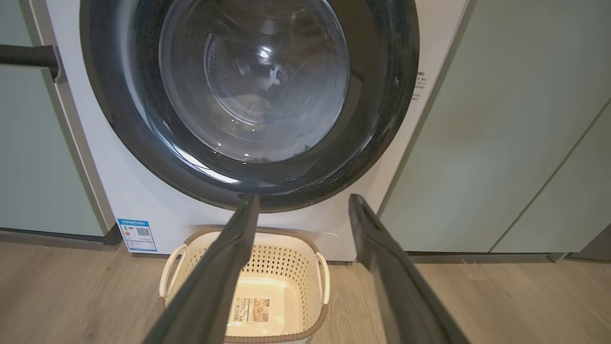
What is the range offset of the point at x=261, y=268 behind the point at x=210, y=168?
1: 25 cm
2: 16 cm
2
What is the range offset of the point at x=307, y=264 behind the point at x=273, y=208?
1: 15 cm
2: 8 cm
2
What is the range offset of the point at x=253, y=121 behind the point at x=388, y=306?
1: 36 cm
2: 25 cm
1
